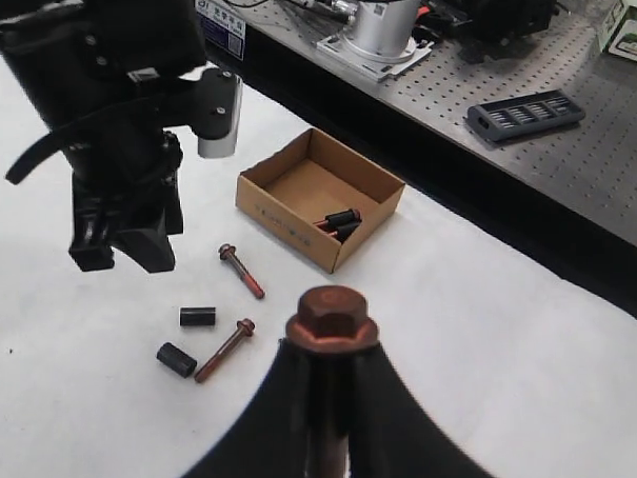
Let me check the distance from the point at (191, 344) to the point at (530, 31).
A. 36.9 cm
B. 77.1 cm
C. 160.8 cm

B. 77.1 cm

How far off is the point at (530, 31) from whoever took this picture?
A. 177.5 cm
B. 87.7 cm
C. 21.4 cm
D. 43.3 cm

B. 87.7 cm

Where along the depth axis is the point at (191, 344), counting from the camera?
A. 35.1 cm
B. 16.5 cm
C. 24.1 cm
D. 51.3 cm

D. 51.3 cm

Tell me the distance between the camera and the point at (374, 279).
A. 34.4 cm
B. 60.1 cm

B. 60.1 cm

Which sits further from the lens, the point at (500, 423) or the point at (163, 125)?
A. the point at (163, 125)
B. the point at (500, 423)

B. the point at (500, 423)

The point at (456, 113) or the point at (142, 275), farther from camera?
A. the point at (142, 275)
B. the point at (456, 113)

B. the point at (456, 113)

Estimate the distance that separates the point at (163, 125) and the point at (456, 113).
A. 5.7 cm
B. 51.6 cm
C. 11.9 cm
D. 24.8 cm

B. 51.6 cm

